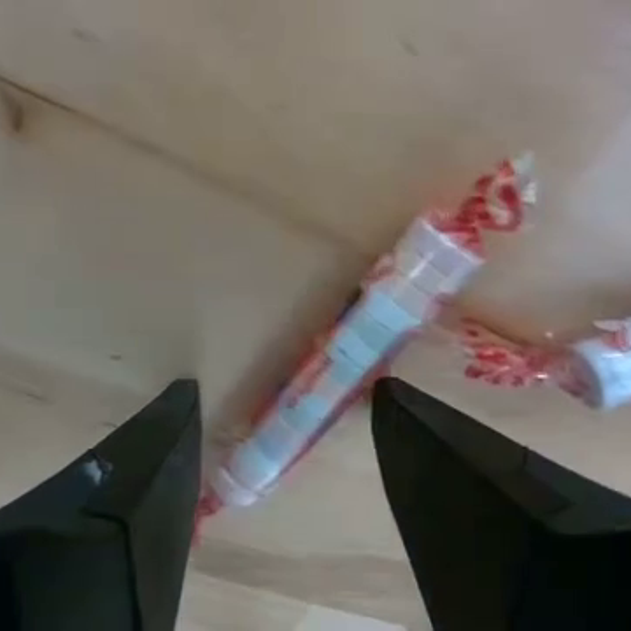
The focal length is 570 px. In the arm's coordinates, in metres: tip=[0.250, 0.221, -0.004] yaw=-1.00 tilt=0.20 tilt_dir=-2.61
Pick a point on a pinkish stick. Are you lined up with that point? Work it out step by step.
Pinkish stick: at (365, 358)
Going straight down, the gripper lands at: (300, 407)
Offset right in the image ≈ 0.009 m
Offset up in the image ≈ 0.017 m
Image right, in the arm's axes = (cos(yaw), sin(yaw)) = (cos(-1.00), sin(-1.00)) = (0.540, -0.841)
Image up, in the arm's axes = (-sin(yaw), cos(yaw)) = (0.841, 0.540)
Move = offset right × image right + offset up × image up = 0.009 × (0.540, -0.841) + 0.017 × (0.841, 0.540) = (0.019, 0.002) m
Target = tip + move = (0.250, 0.221) + (0.019, 0.002) = (0.269, 0.223) m
Distance to move = √(0.019² + 0.002²) = 0.019 m
Lined up (within 0.02 m)? 0.019 < 0.02, so yes
